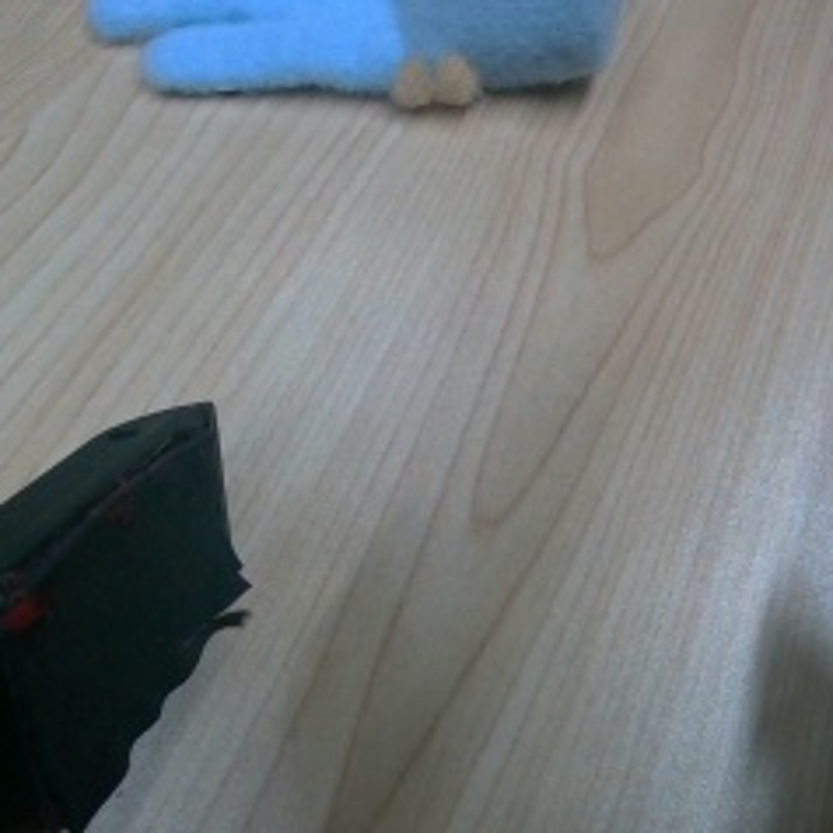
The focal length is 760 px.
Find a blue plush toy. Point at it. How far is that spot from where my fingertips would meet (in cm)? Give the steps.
Where the fingertips would meet: pixel (579, 464), depth ≈ 11.4 cm
Blue plush toy: pixel (414, 47), depth ≈ 16.2 cm
Forward = object depth - fingertip depth = 16.2 - 11.4 = 4.8 cm
Right of the fingertips ≈ -3.1 cm
Down from the fingertips ≈ -8.6 cm
Distance = √(forward² + right² + down²) = √(4.8² + (-3.1)² + (-8.6)²) = 10.3 cm
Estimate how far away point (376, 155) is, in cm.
16.2
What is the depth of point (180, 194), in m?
0.156
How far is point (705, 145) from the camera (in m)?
0.163
